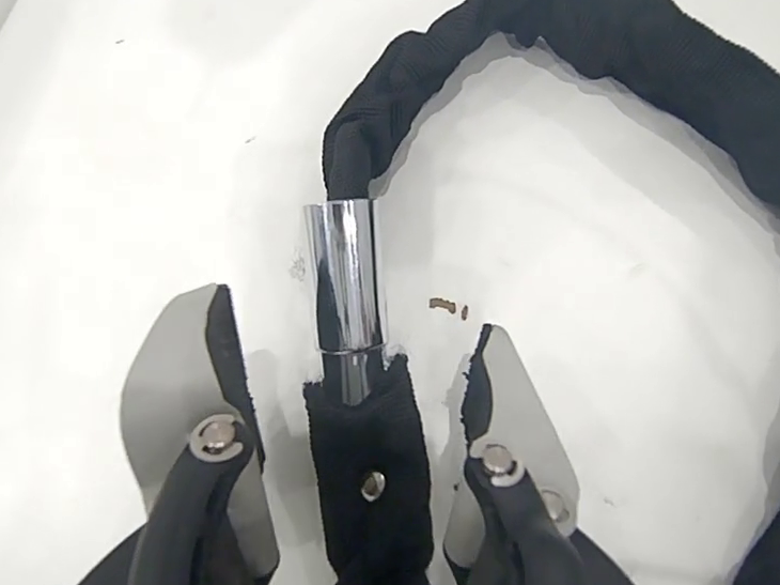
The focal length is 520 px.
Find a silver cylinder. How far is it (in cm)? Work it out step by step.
Pixel: (341, 231)
Edge pixels: (338, 201), (357, 404)
Apparent size = √((357 − 338)² + (404 − 201)²) = 204 px
True size ≈ 4.7 cm
Distance from the camera = focal length × true size ÷ apparent size = 520 × 4.7 ÷ 204 = 12.0 cm
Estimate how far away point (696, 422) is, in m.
0.136
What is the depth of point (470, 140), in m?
0.171
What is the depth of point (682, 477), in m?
0.132
